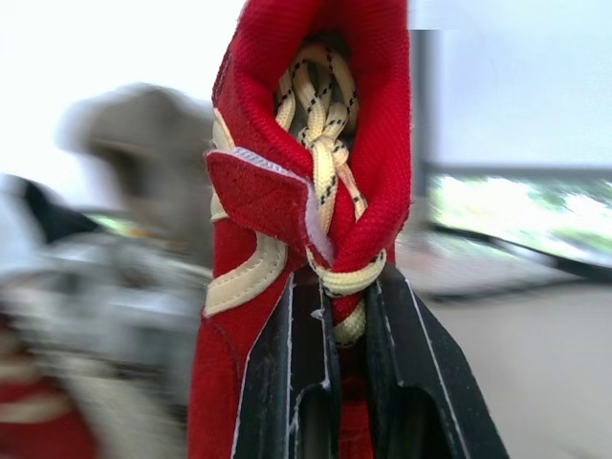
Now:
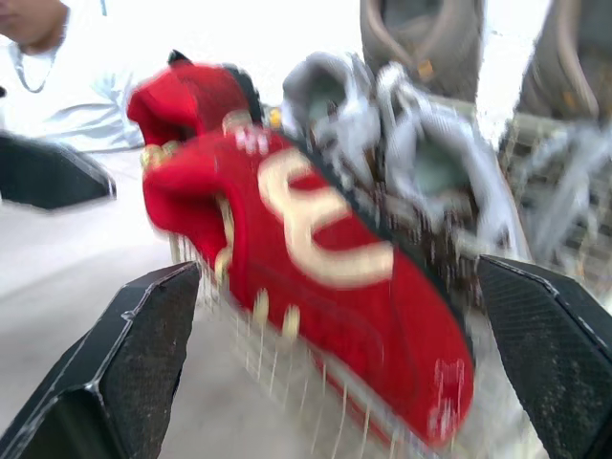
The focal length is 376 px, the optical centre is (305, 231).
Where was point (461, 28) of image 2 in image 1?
[160, 203]
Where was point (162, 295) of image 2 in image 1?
on the gripper
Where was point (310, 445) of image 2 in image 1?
out of view
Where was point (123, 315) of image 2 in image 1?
on the gripper
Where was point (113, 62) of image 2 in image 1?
out of view
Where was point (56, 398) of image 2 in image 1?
on the gripper
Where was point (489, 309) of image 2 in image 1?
on the gripper
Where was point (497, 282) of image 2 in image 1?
on the gripper
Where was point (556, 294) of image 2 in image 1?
on the gripper
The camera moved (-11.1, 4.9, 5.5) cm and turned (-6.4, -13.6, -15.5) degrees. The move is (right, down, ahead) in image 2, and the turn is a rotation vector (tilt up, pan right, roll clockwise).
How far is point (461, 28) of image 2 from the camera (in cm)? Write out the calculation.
Same point in image 1: (160, 203)
Lens distortion: small
Corrected for the turn = (160, 203) rotated by (6.4, 13.6, 15.5) degrees = (270, 139)
Disparity in x = 270 - 461 = -191 px
Pixels from centre = 270 - 305 = -35 px
Depth = (focal length × move right - pixels from centre × move ahead) / disparity = (376 × (-11.1) - (-35) × 5.5) / (-191) = (-4173.6 - (-192.5)) / (-191) = -3981.1 / (-191) = 20.8 cm
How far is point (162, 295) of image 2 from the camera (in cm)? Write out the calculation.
Same point in image 1: it moves with the camera, so can't triangulate
Estimated depth ≈ 7.8 cm
